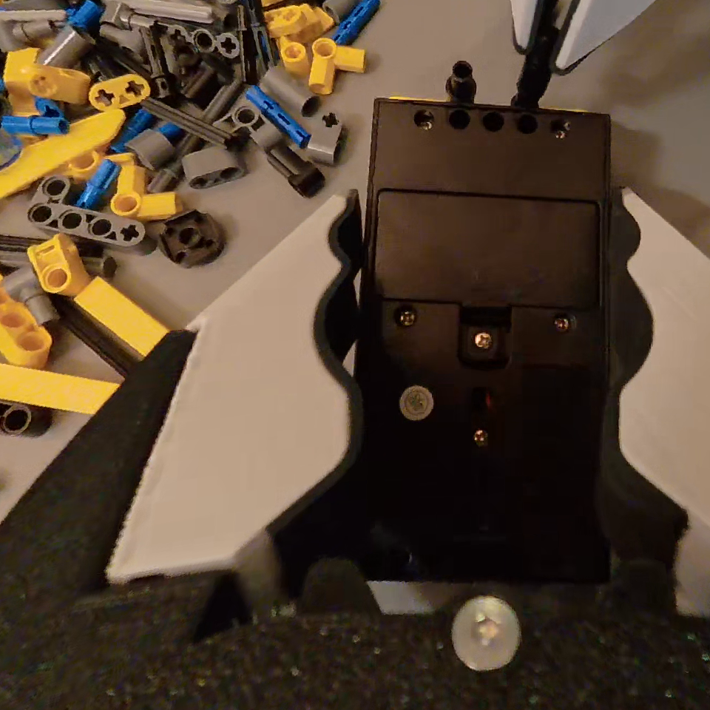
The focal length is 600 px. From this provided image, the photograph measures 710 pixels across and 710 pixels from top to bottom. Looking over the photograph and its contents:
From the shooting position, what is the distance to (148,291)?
0.580 ft

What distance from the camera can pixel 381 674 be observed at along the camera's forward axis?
5.5 centimetres

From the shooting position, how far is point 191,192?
0.181m

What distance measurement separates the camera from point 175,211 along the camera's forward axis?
0.175 metres

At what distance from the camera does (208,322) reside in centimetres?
10.1

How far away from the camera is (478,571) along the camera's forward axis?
128 millimetres

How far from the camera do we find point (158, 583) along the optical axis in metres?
0.070

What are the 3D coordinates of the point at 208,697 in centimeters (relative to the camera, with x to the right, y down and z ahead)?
(-1.0, 2.6, 5.7)

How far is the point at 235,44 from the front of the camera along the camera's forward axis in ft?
0.593

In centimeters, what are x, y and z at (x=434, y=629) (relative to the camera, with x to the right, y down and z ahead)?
(0.8, 2.3, 5.7)

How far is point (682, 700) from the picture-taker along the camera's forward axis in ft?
0.159
